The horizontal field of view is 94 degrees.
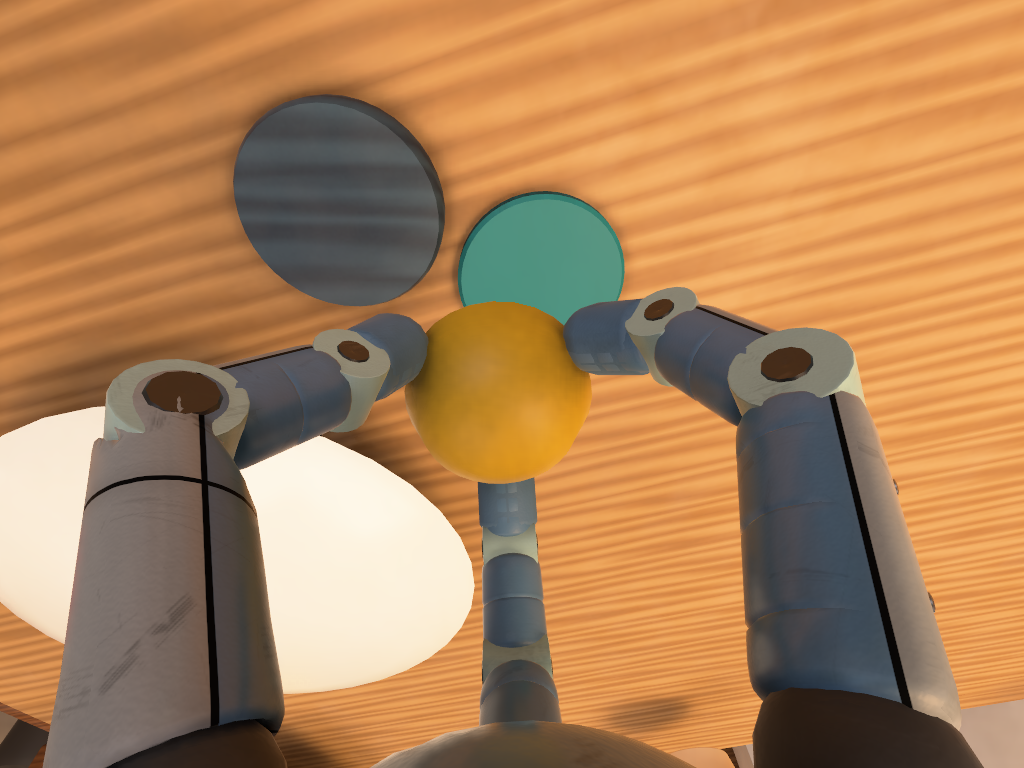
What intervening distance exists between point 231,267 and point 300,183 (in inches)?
2.81

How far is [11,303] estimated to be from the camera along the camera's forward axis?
0.255 metres

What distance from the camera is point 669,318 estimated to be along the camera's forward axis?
0.326ft

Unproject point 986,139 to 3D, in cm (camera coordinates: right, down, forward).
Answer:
(23.2, -11.9, 23.1)

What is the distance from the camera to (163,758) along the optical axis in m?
0.042

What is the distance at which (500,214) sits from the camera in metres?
0.233

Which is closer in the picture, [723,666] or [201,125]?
[201,125]

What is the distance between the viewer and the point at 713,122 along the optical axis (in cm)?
22.1

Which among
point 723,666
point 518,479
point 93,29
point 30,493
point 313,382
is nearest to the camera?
point 313,382

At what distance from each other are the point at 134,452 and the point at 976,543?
23.89 inches

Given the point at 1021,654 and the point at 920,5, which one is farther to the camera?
the point at 1021,654

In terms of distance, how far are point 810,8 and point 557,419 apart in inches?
8.55

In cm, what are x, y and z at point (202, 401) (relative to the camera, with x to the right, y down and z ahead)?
(-4.6, 0.3, 7.0)

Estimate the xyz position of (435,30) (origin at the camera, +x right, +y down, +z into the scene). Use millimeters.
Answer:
(-32, -147, 197)

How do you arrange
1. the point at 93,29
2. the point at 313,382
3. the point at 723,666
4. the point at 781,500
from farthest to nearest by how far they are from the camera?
the point at 723,666 → the point at 93,29 → the point at 313,382 → the point at 781,500

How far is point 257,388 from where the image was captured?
79 millimetres

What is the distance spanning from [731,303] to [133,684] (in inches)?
11.54

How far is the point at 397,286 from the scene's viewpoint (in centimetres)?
24.3

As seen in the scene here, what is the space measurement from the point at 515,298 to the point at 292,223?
0.114 m

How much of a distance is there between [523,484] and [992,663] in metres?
0.778

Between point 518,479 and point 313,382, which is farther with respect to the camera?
point 518,479

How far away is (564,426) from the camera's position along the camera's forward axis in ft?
0.393

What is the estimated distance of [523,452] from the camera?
11.9 cm
